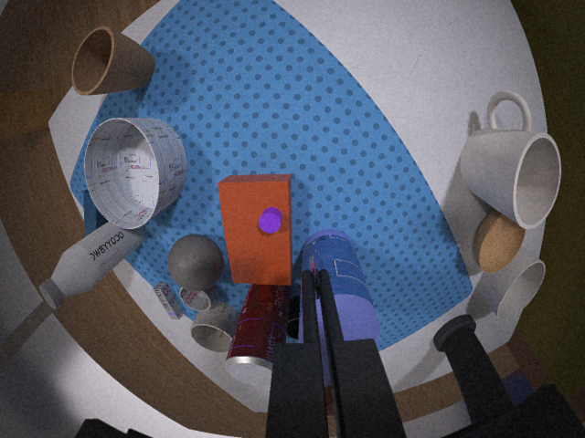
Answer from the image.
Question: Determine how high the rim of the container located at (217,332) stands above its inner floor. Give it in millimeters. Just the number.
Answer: 46

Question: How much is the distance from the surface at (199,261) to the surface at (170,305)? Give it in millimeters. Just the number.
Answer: 154

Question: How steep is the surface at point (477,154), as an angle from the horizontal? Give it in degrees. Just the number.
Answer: 85

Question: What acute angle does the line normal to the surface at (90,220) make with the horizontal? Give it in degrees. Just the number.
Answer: 89

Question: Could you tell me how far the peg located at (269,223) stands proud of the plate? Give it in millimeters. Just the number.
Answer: 15

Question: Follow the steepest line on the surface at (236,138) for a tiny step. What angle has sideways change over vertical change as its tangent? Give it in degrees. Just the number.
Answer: 90

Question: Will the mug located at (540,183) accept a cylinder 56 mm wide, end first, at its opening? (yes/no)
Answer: yes

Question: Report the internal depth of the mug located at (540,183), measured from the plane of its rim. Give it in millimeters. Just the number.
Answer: 93

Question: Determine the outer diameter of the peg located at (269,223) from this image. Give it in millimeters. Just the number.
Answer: 19

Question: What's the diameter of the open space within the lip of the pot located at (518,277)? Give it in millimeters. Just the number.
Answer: 110

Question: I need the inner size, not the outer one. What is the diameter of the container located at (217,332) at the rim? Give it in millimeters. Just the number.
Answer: 64

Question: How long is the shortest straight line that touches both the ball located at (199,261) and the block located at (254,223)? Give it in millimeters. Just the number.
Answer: 10

